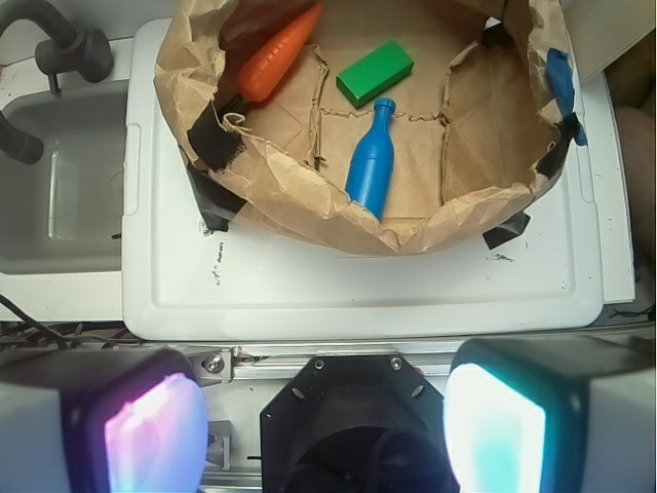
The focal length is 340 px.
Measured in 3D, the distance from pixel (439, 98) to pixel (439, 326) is 7.6 in.
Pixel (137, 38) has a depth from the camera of 12.0 in.
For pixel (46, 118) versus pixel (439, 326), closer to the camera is pixel (439, 326).
